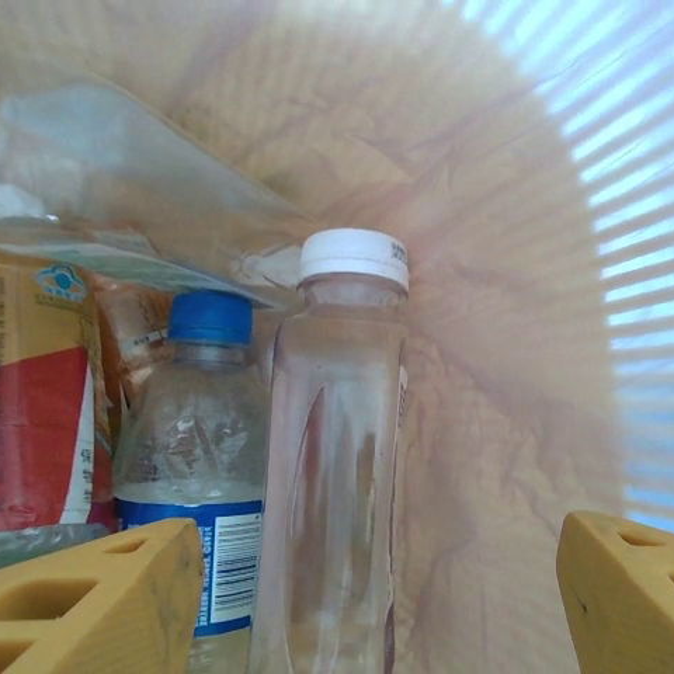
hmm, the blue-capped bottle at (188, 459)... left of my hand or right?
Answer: left
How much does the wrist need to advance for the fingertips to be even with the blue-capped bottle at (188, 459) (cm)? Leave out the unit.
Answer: 7.8
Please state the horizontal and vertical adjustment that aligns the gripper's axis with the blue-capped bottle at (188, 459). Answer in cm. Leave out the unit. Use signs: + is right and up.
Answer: (-6.2, -4.3)
